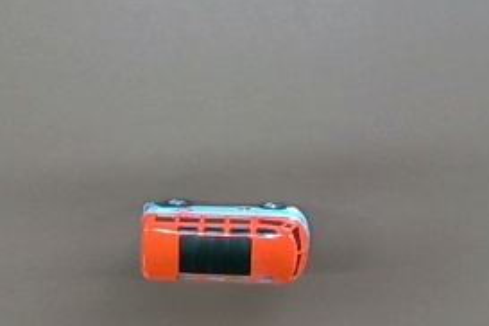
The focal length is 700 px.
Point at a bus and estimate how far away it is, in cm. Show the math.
Pixel: (223, 246)
Edge pixels: (141, 239), (308, 243)
Apparent size = sqrt((308 - 141)^2 + (243 - 239)^2) = 167 px
Real size: about 11.8 cm
Depth = focal length * real size / apparent size = 700 * 11.8 / 167 = 49.5 cm
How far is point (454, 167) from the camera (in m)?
0.525
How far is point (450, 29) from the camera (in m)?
0.514
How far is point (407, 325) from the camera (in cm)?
54.0
